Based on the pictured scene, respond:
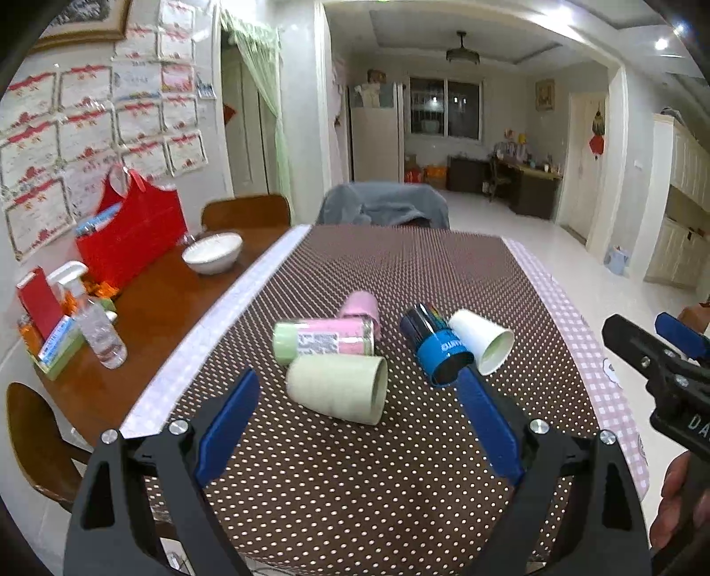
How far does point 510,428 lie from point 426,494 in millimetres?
221

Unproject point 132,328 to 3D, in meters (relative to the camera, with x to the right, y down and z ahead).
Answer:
(-0.492, 0.070, 0.445)

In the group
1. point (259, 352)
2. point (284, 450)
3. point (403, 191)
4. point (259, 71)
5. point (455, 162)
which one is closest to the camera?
point (284, 450)

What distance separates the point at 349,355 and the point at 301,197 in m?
2.341

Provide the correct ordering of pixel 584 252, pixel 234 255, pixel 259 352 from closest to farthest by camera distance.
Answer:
pixel 259 352
pixel 234 255
pixel 584 252

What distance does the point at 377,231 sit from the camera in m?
0.799

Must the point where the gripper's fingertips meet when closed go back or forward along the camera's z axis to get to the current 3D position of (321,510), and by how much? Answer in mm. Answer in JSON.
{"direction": "forward", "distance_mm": 76}

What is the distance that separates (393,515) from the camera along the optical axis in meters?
0.201

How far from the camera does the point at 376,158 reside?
3.504 meters

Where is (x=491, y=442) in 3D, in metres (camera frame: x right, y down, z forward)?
(0.046, 0.050, 0.075)

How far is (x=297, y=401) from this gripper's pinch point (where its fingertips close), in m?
0.197

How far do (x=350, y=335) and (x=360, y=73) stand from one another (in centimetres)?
471.7

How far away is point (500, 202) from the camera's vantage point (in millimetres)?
3797

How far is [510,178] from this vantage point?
3451mm

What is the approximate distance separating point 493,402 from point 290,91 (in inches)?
101.29

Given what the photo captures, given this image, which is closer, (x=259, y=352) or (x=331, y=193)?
(x=259, y=352)

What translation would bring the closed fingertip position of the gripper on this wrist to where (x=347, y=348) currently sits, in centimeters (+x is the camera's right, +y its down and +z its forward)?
(-1.2, 3.0, 20.4)

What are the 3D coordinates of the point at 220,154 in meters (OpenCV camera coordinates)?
(-0.793, -0.827, 1.288)

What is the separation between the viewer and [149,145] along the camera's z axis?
2.498 ft

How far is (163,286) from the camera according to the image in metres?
0.587

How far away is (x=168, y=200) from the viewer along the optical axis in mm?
749

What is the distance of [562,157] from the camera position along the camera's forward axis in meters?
2.700

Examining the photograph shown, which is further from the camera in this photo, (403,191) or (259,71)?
(259,71)

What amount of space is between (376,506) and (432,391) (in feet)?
0.546

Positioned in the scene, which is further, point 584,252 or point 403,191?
point 584,252

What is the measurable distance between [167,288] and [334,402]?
0.573 metres

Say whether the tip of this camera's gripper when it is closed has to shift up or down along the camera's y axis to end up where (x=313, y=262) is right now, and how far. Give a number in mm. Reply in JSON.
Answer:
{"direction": "up", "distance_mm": 115}
